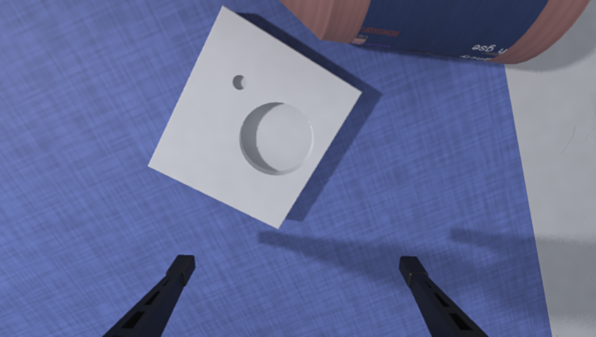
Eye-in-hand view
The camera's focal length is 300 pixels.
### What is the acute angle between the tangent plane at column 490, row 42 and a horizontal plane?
58°.

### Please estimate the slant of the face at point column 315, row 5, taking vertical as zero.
31°.

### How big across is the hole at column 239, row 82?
0.007 meters.

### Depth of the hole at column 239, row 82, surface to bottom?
0.004 meters.

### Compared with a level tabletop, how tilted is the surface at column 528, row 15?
31°.

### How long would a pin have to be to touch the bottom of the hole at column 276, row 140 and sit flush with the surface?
0.008 meters.

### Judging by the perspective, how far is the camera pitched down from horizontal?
73°.

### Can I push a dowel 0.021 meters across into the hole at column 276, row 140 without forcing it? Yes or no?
Yes.

